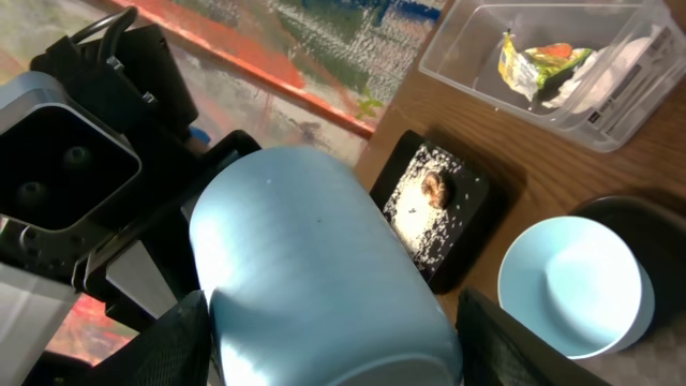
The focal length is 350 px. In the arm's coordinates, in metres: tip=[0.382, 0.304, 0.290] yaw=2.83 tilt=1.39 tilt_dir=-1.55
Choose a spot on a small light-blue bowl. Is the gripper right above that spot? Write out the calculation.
Small light-blue bowl: at (575, 287)
Going straight down, the gripper lands at: (339, 318)
Offset right in the image ~ -0.066 m (measured in the arm's xy plane; from this camera angle, the point appears right of the landing spot)
Offset up in the image ~ 0.118 m
Image right, in the arm's axes = (cos(yaw), sin(yaw)) = (cos(2.83), sin(2.83)) = (-0.952, 0.307)
Image up, in the arm's axes = (-sin(yaw), cos(yaw)) = (-0.307, -0.952)
Move = offset right * image right + offset up * image up = -0.066 * (-0.952, 0.307) + 0.118 * (-0.307, -0.952) = (0.027, -0.133) m
Goal = tip + move = (0.382, 0.304) + (0.027, -0.133) = (0.409, 0.171) m
Length of the move = sqrt(0.027**2 + (-0.133)**2) = 0.136 m
Lined up (within 0.02 m)? 0.136 >= 0.02, so no
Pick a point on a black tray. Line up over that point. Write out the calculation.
Black tray: at (465, 235)
Going straight down, the gripper lands at: (339, 318)
Offset right in the image ~ -0.141 m (measured in the arm's xy plane; from this camera angle, the point appears right of the landing spot)
Offset up in the image ~ 0.214 m
Image right, in the arm's axes = (cos(yaw), sin(yaw)) = (cos(2.83), sin(2.83)) = (-0.952, 0.307)
Image up, in the arm's axes = (-sin(yaw), cos(yaw)) = (-0.307, -0.952)
Move = offset right * image right + offset up * image up = -0.141 * (-0.952, 0.307) + 0.214 * (-0.307, -0.952) = (0.069, -0.247) m
Goal = tip + move = (0.382, 0.304) + (0.069, -0.247) = (0.451, 0.057) m
Length of the move = sqrt(0.069**2 + (-0.247)**2) = 0.256 m
Lined up before the move (within 0.02 m)? 0.256 >= 0.02, so no
